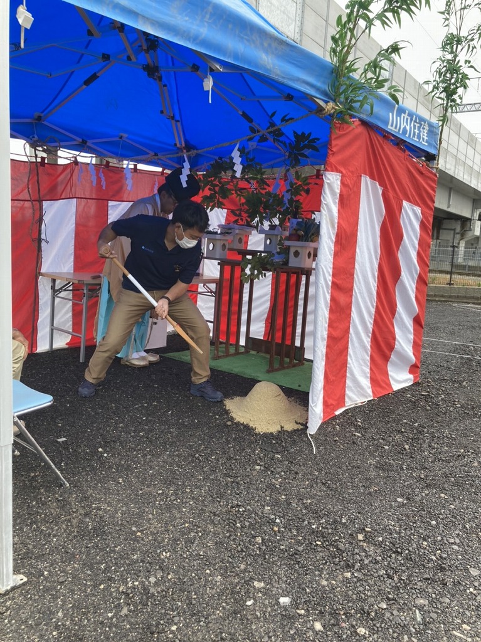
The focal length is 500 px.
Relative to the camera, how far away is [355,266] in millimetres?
3734

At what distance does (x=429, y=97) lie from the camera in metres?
14.6

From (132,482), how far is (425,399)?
9.71 feet

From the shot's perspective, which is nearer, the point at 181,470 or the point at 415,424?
the point at 181,470

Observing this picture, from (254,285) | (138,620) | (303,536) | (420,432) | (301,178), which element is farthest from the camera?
(254,285)

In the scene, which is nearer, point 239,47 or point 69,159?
point 239,47

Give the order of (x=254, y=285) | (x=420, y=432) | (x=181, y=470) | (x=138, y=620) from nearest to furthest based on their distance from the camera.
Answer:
(x=138, y=620)
(x=181, y=470)
(x=420, y=432)
(x=254, y=285)

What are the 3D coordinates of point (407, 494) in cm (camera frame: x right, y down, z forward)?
(95, 98, 283)

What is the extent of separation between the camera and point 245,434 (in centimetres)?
352

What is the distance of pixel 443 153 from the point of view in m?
15.3

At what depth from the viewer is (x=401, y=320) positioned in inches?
183

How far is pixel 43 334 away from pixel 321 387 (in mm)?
3337

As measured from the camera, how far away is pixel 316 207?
5812 millimetres

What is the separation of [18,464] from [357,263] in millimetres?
2646

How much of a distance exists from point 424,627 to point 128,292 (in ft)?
9.71

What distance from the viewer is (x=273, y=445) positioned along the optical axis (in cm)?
337

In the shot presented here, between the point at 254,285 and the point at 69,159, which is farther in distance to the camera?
the point at 254,285

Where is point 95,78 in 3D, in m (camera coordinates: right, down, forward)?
(-1.18, -1.96, 4.05)

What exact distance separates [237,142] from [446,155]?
12.6m

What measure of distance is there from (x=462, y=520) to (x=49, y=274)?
415 centimetres

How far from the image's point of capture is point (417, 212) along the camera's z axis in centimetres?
464

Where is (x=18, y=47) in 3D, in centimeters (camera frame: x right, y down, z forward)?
(-154, -190, 348)

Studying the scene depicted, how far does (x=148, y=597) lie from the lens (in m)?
1.89
